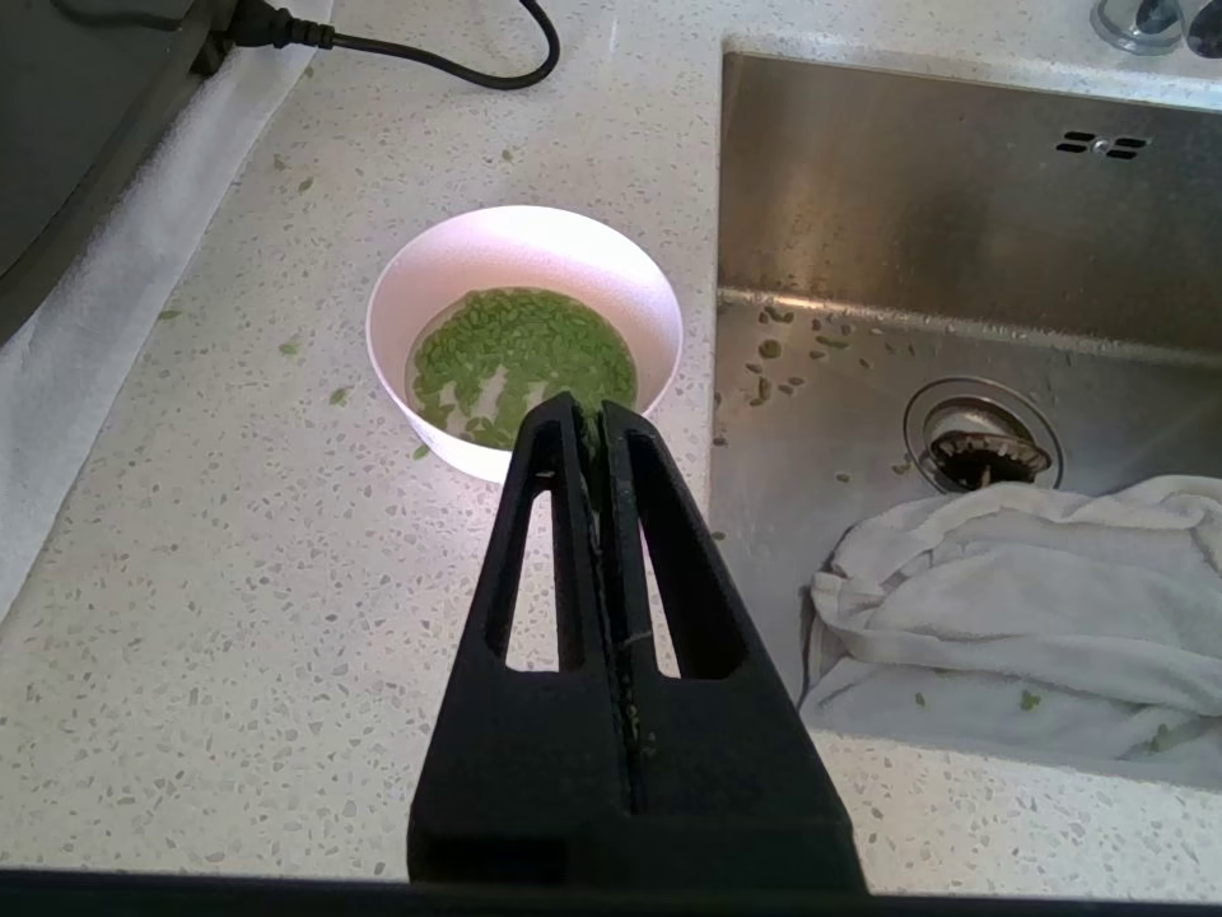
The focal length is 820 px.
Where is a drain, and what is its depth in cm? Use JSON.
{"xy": [980, 437], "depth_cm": 60.4}
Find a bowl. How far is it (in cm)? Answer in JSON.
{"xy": [504, 246], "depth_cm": 33.5}
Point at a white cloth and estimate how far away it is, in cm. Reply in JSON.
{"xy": [1064, 628], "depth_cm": 52.8}
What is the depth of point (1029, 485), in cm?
57.4
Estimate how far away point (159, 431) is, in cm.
34.1
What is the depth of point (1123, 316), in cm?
62.1
